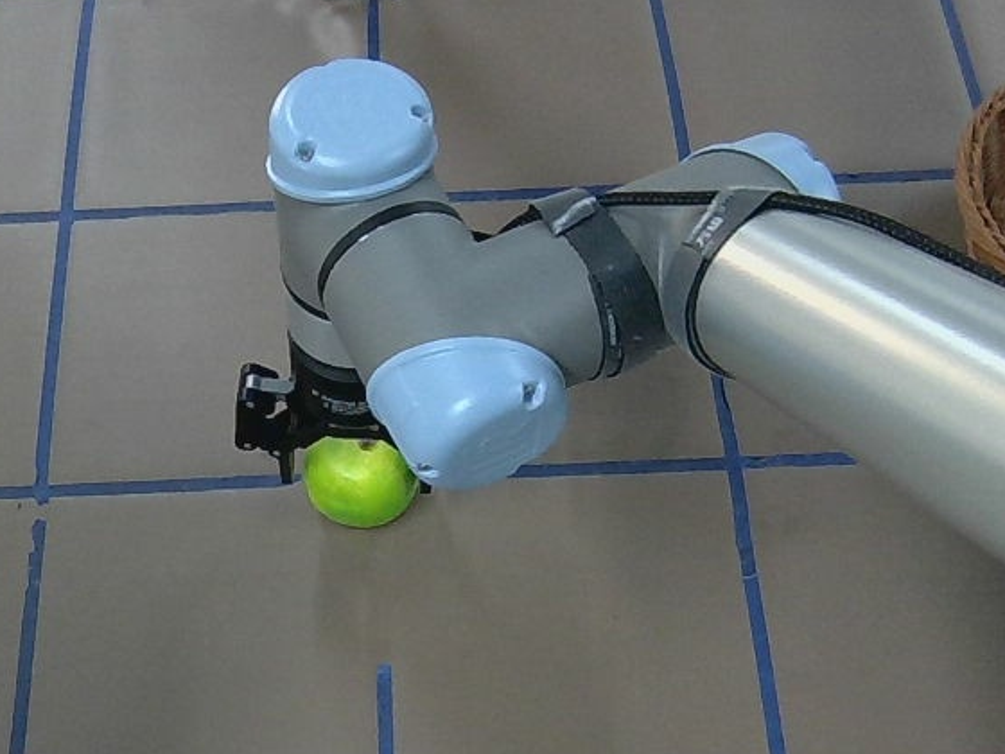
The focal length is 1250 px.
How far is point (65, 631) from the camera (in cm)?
85.0
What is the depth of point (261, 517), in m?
0.87
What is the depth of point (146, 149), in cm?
101.6
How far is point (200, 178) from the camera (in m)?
1.00
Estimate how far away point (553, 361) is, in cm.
52.9
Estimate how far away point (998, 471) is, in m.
0.37
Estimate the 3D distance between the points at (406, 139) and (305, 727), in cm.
40.8
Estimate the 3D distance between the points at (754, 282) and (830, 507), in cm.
42.5
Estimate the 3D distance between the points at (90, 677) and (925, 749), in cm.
53.7
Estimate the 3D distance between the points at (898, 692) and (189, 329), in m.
0.55
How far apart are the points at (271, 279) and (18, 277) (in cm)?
20.0
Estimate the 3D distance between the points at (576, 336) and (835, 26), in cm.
67.1
